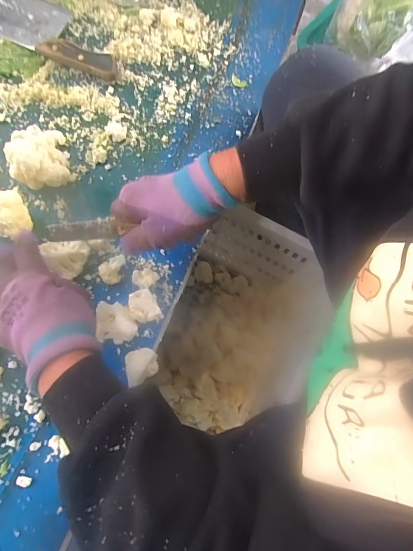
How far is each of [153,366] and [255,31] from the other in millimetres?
464

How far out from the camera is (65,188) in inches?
16.14

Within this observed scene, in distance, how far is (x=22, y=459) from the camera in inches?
13.33

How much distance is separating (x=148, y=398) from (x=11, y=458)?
173 mm

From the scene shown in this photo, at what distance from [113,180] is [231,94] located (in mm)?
198

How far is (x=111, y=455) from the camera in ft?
0.78

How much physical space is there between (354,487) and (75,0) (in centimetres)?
64.3

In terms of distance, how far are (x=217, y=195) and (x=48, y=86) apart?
1.079 feet

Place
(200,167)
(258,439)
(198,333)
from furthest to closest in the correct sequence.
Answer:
(198,333) → (258,439) → (200,167)

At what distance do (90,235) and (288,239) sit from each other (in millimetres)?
295

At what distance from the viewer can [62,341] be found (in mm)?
275

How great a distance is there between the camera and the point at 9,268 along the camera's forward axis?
31.0 centimetres

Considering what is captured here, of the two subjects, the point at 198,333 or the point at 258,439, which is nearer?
the point at 258,439

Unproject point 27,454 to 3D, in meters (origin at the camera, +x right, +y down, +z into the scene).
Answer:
(-0.176, 0.175, 0.341)

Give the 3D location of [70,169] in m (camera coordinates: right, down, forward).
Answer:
(-0.167, -0.131, 0.413)

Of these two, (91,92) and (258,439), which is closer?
(258,439)

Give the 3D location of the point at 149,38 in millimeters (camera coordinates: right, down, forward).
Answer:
(-80, -332, 462)

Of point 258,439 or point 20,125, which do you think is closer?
point 258,439

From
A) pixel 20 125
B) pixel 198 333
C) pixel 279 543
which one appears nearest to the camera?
pixel 279 543

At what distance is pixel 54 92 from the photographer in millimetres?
434

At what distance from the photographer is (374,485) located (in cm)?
19.7

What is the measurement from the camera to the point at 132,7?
46.7 cm

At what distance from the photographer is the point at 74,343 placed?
27.9 centimetres
